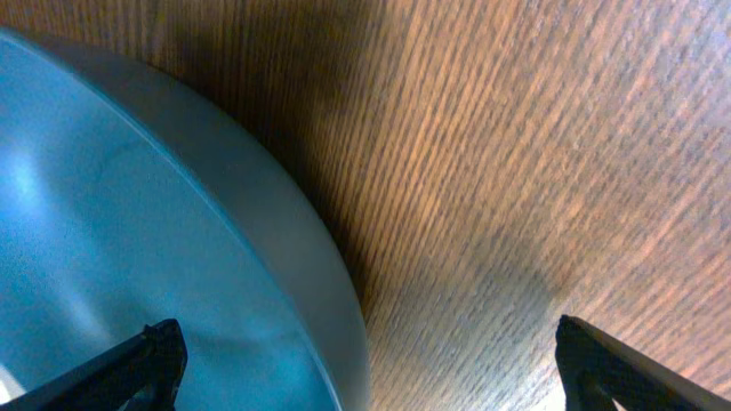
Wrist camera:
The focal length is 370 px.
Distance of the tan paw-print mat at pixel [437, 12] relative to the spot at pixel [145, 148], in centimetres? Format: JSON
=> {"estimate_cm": null}
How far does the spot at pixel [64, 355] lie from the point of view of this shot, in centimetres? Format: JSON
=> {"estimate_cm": 18.4}
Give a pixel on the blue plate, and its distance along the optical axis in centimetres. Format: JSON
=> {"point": [114, 230], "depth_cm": 16.6}
